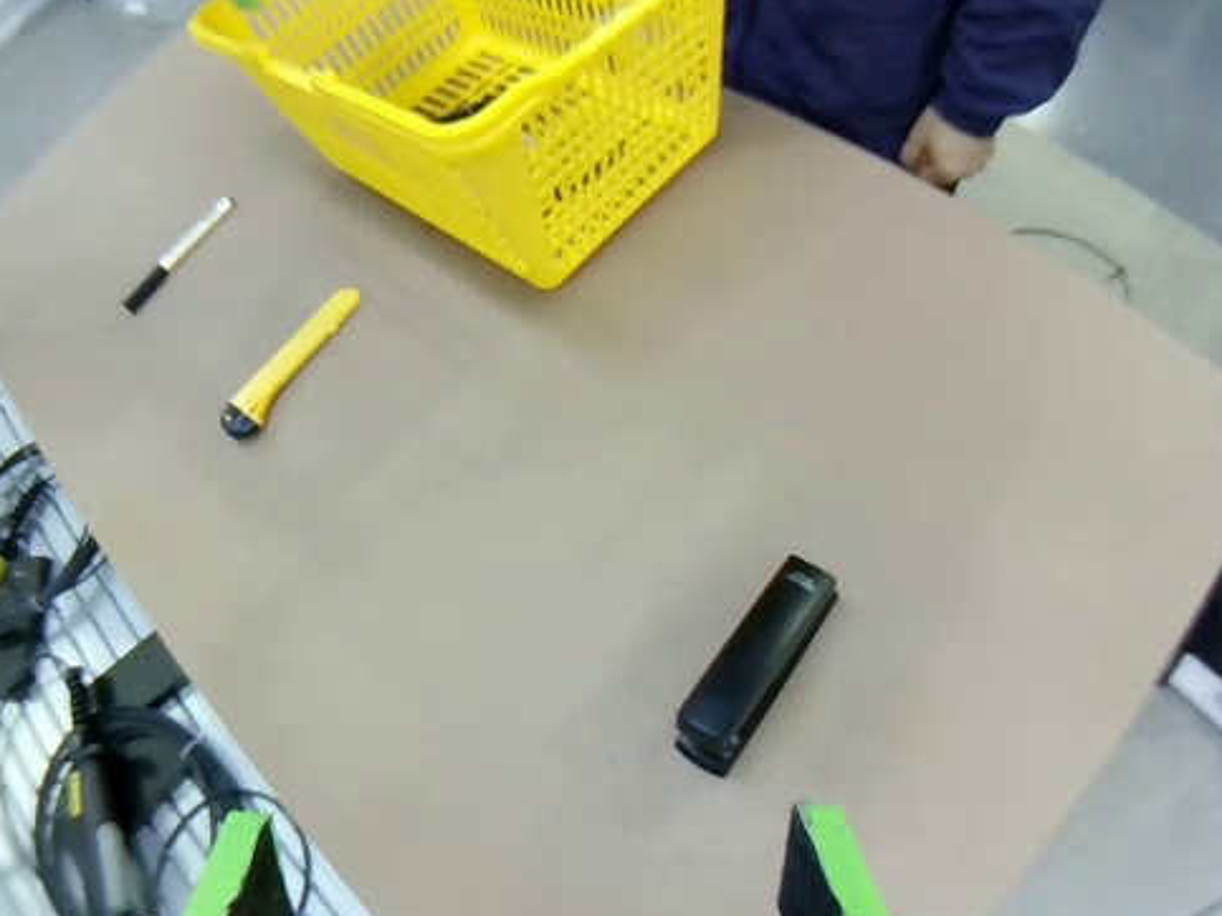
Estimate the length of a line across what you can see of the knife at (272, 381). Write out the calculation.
Physical span ~ 14.4 cm
Edge pixels: (231, 434), (344, 288)
Span in pixels = sqrt((344 - 231)**2 + (434 - 288)**2) = 185 px
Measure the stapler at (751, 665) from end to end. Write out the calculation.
Physical span ~ 11.7 cm
Edge pixels: (691, 761), (814, 567)
Span in pixels = sqrt((814 - 691)**2 + (761 - 567)**2) = 230 px
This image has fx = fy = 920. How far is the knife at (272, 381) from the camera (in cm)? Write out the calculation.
Distance from the camera = focal length * physical span / span in pixels = 920 * 14.4 / 185 = 71.6 cm
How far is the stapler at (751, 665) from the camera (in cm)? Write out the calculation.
Distance from the camera = focal length * physical span / span in pixels = 920 * 11.7 / 230 = 46.8 cm
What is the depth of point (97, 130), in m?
1.036
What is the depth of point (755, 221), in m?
0.585
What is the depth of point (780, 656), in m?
0.437
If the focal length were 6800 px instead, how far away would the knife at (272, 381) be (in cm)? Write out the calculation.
Distance from the camera = focal length * physical span / span in pixels = 6800 * 14.4 / 185 = 529.3 cm
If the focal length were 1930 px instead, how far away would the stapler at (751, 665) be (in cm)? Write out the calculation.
Distance from the camera = focal length * physical span / span in pixels = 1930 * 11.7 / 230 = 98.2 cm
